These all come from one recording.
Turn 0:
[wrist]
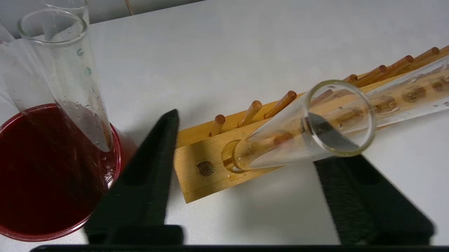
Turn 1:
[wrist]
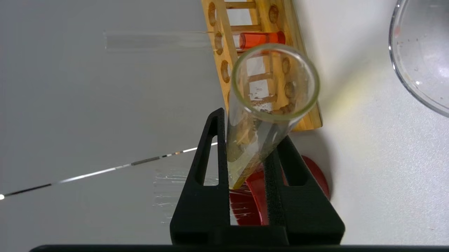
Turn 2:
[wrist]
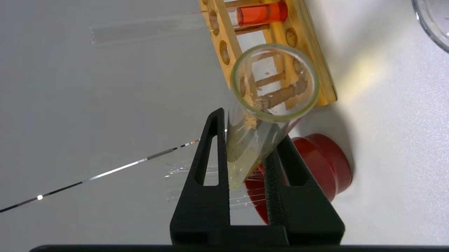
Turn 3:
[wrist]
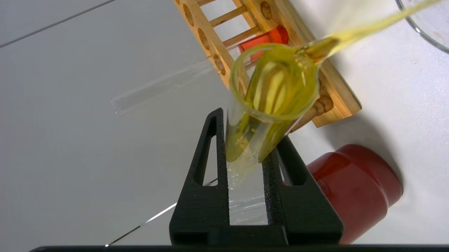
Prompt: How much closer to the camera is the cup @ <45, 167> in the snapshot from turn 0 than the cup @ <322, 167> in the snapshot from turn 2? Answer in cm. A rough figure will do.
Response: 5 cm.

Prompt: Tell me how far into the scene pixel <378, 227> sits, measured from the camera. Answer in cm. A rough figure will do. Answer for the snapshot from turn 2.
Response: Roughly 22 cm.

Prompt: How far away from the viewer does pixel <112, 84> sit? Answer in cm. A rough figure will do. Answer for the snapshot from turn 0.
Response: Roughly 24 cm.

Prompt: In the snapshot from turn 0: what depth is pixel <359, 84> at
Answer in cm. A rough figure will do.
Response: Roughly 20 cm.

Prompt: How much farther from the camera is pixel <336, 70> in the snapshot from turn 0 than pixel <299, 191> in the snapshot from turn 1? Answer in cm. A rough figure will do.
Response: 19 cm.

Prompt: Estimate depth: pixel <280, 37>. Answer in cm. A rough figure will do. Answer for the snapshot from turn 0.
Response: Roughly 28 cm.

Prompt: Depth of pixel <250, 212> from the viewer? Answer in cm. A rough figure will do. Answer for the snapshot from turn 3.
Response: Roughly 40 cm.

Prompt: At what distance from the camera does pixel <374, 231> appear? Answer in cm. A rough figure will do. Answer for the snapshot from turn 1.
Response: Roughly 20 cm.

